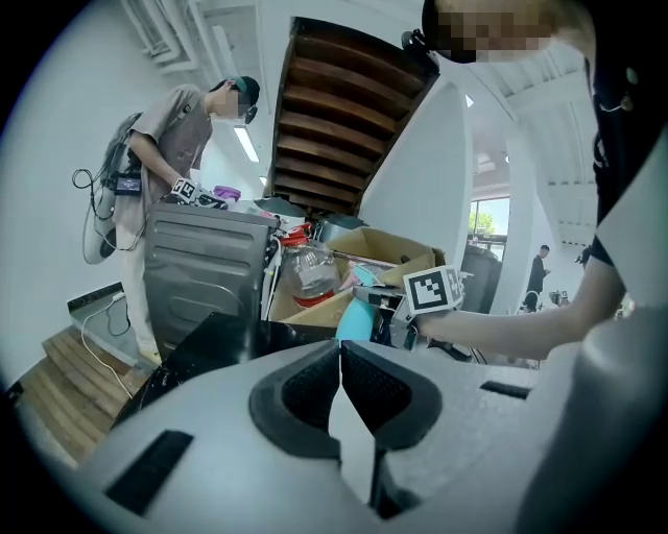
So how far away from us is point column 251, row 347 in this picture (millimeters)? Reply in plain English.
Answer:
From the lens, point column 251, row 347 is about 291mm away.
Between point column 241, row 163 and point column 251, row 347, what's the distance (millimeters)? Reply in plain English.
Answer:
The 3D distance between point column 241, row 163 and point column 251, row 347 comes to 3781mm.
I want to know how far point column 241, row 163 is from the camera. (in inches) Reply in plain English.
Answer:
In camera coordinates, point column 241, row 163 has a depth of 105.6in.
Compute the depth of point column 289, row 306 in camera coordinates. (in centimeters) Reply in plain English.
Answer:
From where the picture was taken, point column 289, row 306 is about 63.1cm away.
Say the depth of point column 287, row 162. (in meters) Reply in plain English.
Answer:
Seen from the camera, point column 287, row 162 lies at a depth of 1.651m.
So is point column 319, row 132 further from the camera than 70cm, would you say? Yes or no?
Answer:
Yes
